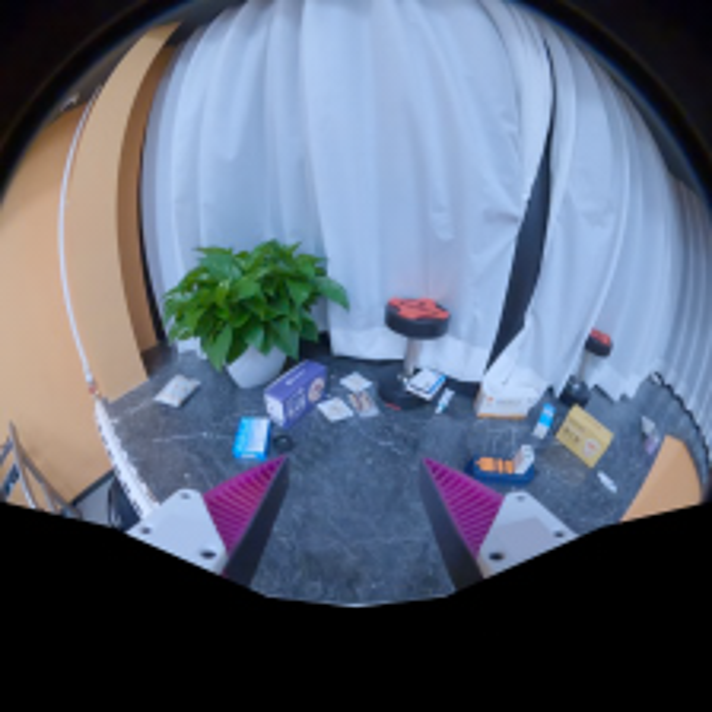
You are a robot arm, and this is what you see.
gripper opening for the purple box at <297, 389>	10 centimeters
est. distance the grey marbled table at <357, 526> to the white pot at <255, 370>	48 centimeters
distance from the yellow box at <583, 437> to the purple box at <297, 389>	79 centimeters
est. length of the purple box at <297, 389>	20 centimeters
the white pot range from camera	73 centimeters
